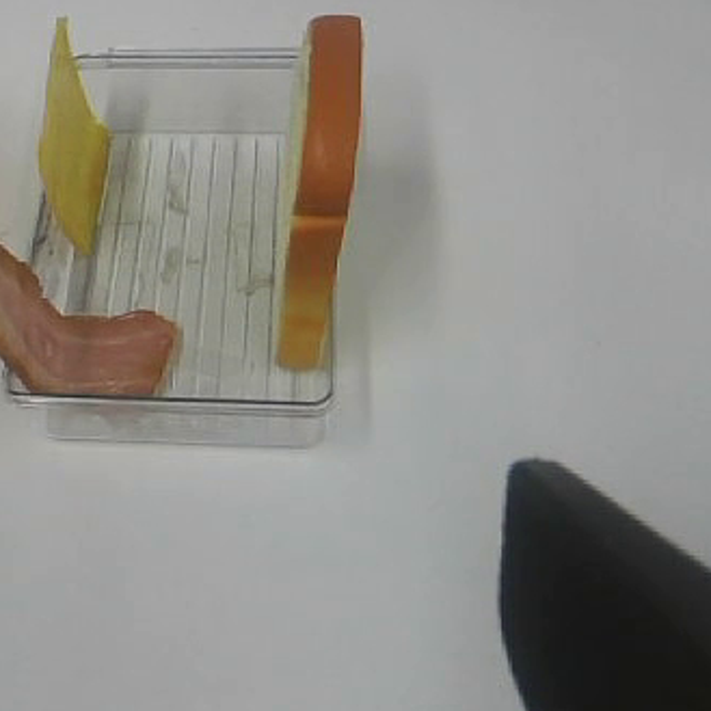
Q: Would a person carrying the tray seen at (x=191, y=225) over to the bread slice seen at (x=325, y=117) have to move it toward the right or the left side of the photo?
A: Right
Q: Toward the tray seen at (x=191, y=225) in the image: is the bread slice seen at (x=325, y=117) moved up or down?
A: Down
